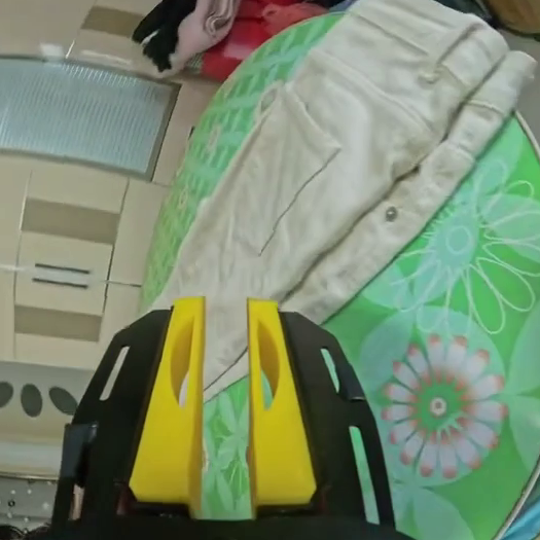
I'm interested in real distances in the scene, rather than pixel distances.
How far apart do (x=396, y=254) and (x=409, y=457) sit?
136 millimetres

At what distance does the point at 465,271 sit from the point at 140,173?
1292mm

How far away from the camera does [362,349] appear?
0.202 metres

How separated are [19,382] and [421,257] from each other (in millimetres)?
2636

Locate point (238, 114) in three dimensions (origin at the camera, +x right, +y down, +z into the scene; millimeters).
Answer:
(-54, -313, 544)

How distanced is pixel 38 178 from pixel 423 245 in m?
1.362

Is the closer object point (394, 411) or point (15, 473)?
point (394, 411)

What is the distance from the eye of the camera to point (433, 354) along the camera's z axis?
0.159 meters

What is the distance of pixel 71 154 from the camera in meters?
1.009

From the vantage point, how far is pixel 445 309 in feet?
0.529

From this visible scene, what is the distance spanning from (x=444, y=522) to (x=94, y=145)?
1.438m

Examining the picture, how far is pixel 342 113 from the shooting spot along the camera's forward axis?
27.5 centimetres

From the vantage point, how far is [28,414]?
5.350 feet

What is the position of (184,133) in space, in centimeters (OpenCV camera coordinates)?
(-36.0, -63.3, 121.8)

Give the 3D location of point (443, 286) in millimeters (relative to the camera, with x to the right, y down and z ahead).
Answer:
(110, 5, 166)

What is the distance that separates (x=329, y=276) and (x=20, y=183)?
4.378 feet

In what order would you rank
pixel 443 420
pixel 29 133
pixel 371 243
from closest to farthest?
pixel 443 420 < pixel 371 243 < pixel 29 133

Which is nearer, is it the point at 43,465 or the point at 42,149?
the point at 42,149

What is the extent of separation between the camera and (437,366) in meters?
0.154

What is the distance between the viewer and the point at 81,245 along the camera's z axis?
1102 mm

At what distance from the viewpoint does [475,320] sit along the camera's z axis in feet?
0.471

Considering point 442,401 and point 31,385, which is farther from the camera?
point 31,385

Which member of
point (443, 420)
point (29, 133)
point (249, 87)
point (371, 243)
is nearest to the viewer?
point (443, 420)
